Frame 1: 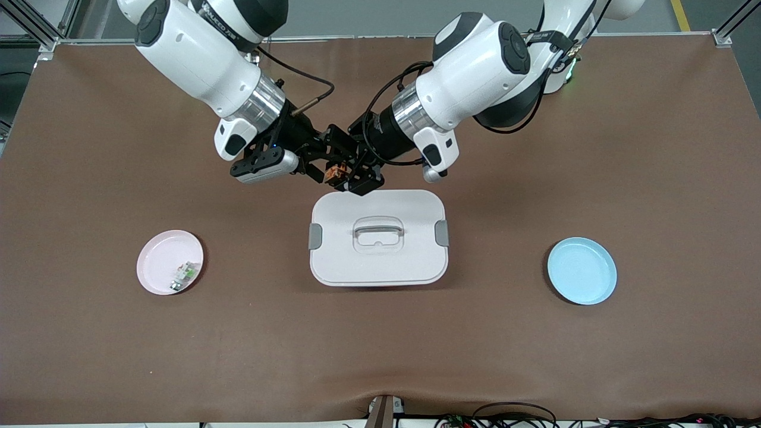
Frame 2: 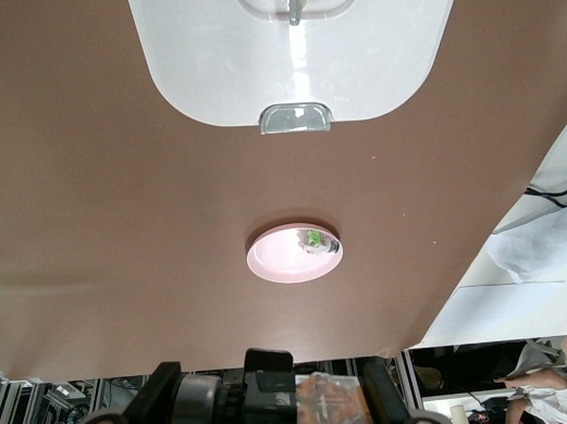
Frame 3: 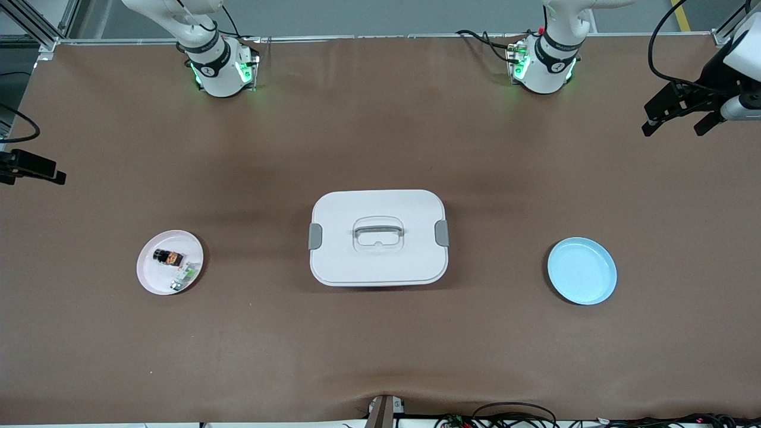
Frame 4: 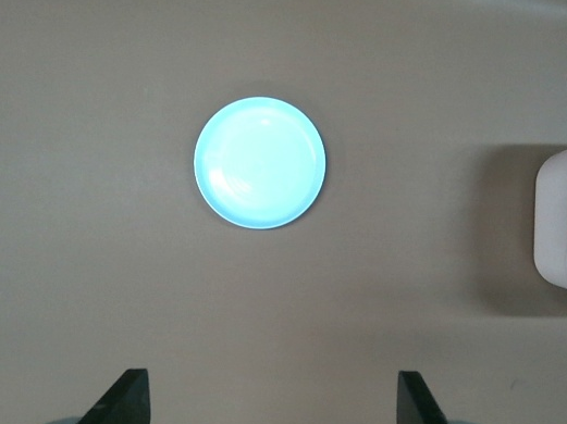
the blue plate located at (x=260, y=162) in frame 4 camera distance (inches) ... 24.1
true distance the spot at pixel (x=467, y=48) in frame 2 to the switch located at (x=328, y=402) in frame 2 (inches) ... 20.0
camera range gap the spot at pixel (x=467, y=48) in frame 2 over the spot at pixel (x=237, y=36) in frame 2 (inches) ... 7.3
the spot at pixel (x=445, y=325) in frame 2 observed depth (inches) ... 46.9
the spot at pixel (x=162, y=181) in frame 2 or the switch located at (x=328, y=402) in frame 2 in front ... switch located at (x=328, y=402) in frame 2
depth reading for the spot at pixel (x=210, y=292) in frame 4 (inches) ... 24.3
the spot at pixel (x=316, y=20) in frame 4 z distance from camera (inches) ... 24.5
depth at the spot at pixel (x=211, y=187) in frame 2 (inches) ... 26.3
